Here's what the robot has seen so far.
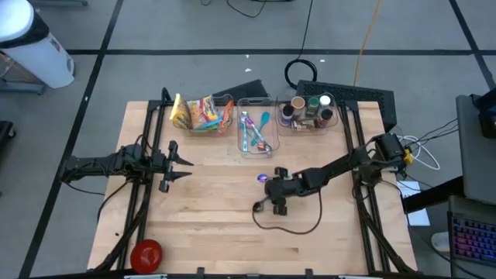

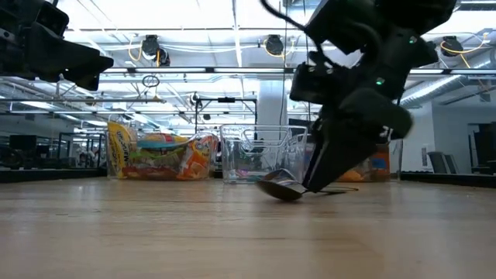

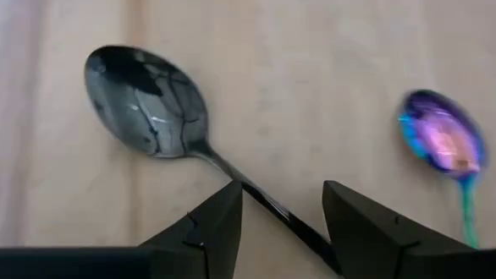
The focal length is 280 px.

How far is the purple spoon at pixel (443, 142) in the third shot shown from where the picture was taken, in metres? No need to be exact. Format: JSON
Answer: {"answer_m": 0.11}
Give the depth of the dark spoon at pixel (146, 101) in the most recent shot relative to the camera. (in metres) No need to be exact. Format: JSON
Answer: {"answer_m": 0.11}
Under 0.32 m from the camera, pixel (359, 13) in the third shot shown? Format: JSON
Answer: {"answer": true}
